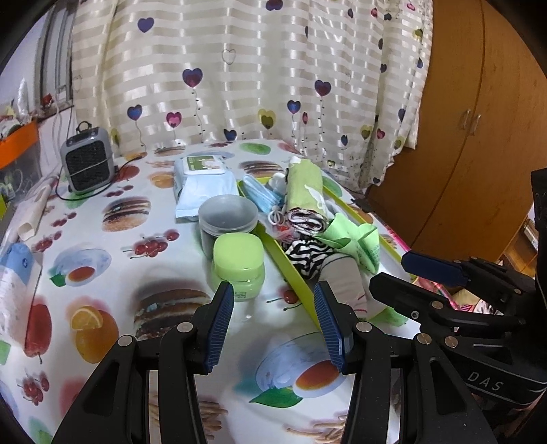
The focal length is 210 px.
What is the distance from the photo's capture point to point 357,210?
0.392m

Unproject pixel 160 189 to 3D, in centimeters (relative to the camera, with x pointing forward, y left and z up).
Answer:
(35.6, 21.5, 8.1)

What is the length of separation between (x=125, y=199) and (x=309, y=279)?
1.142 feet

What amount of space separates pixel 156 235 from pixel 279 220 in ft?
0.579

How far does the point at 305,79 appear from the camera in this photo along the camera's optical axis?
0.568 meters

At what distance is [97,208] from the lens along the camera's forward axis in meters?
0.290

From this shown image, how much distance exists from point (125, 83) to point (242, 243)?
0.574 metres

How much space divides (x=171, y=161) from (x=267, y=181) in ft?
0.887

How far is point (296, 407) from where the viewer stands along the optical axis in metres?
0.137

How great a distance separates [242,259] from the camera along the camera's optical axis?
0.606 ft

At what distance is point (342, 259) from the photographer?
21.0cm

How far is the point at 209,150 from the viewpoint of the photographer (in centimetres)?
52.5

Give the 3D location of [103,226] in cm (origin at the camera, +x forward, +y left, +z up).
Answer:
(26.2, 27.5, 0.9)

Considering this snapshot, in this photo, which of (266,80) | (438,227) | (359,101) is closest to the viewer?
(266,80)

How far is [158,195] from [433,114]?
1.063 meters

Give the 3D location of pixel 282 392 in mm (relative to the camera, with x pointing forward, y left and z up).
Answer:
(148, -8, -143)

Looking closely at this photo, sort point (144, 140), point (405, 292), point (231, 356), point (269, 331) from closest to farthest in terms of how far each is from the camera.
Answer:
point (405, 292), point (231, 356), point (269, 331), point (144, 140)

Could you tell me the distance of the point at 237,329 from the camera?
0.634ft

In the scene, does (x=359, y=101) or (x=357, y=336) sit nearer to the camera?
(x=357, y=336)

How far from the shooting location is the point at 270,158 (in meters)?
0.522

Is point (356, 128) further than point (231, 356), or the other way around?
point (356, 128)

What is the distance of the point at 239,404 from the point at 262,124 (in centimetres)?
74.0

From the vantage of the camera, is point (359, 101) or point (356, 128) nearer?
point (359, 101)
